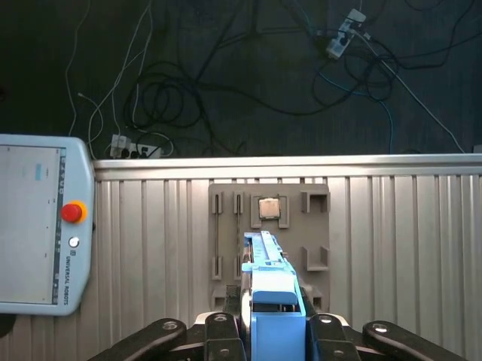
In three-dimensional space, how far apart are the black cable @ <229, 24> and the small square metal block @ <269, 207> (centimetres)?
I'd say 113.4 cm.
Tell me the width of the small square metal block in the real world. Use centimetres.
I'd put it at 3.4 cm.
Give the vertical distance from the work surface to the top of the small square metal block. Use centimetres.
It reaches 2.0 cm.
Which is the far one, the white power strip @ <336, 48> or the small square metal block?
The farther one is the white power strip.
